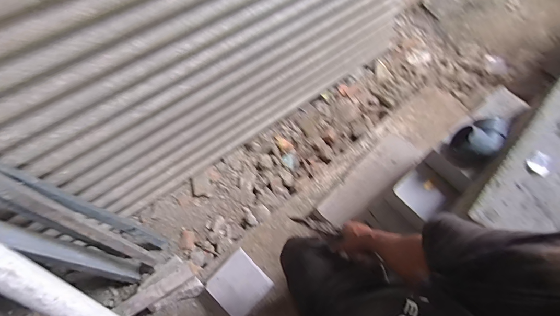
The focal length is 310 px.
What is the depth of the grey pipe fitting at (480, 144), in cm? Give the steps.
Edge pixels: (448, 154), (507, 124)
Real size ≈ 19.1 cm
Apparent size = √((507 − 448)² + (154 − 124)²) = 66 px
Distance = focal length × real size ÷ apparent size = 310 × 19.1 ÷ 66 = 89.7 cm
